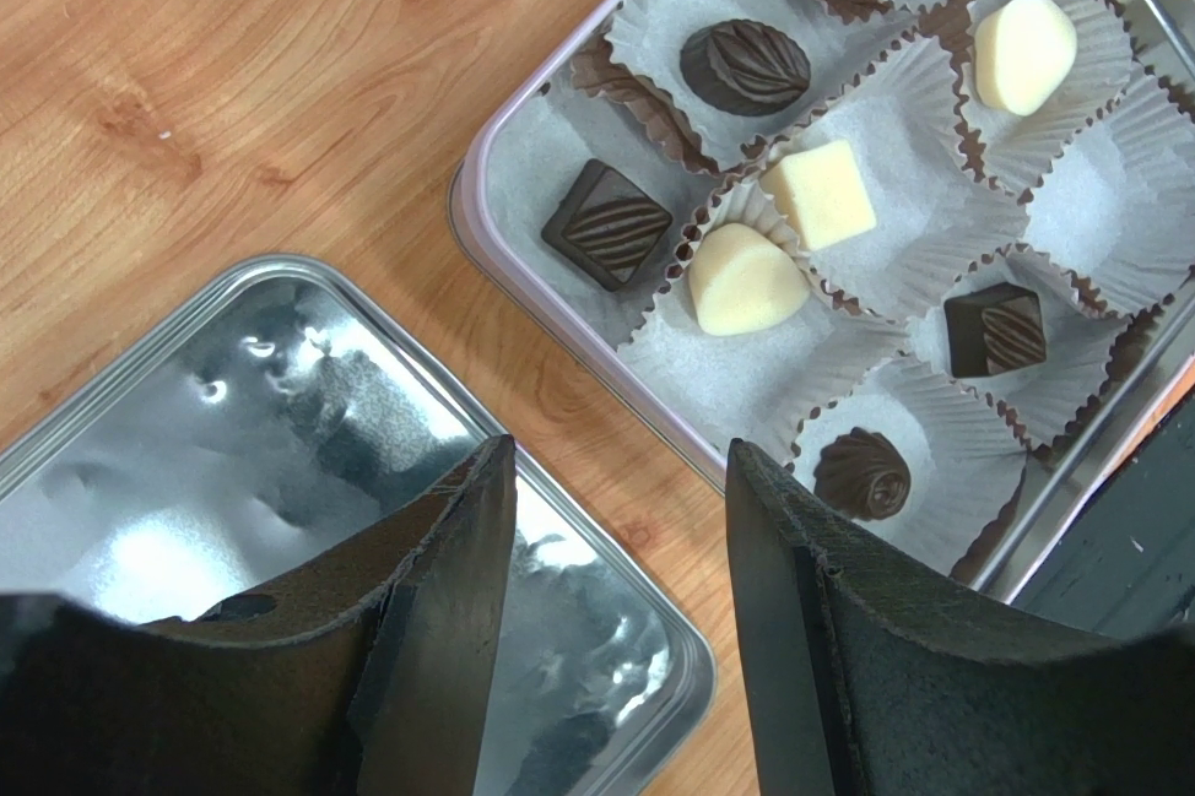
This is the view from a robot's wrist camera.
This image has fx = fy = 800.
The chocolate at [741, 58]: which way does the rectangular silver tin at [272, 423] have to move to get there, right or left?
Right.

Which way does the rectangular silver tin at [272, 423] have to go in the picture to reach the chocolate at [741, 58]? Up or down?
Up.

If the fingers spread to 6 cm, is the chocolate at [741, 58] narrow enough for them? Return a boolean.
True

